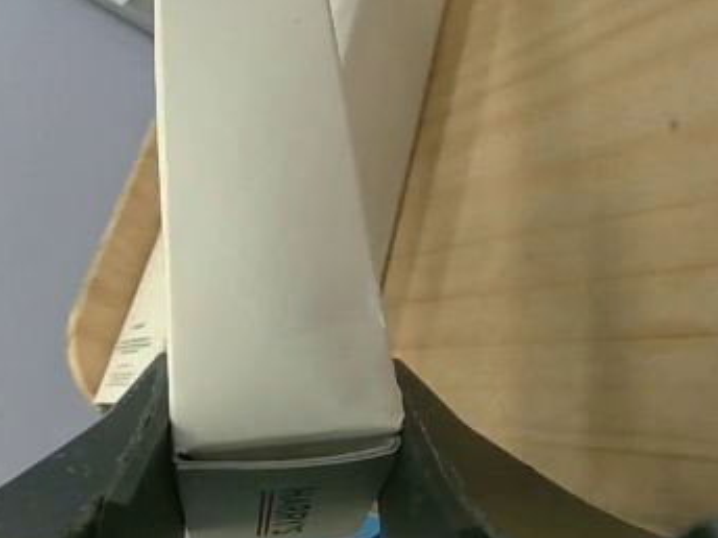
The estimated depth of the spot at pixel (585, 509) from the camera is 8.1 centimetres.
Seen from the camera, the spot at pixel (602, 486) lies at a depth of 15.6 centimetres.
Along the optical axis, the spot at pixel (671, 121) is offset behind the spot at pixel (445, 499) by 9.8 centimetres.
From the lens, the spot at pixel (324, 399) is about 11.2 centimetres away.
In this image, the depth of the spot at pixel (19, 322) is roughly 71.4 centimetres.
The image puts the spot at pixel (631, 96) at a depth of 19.5 centimetres.
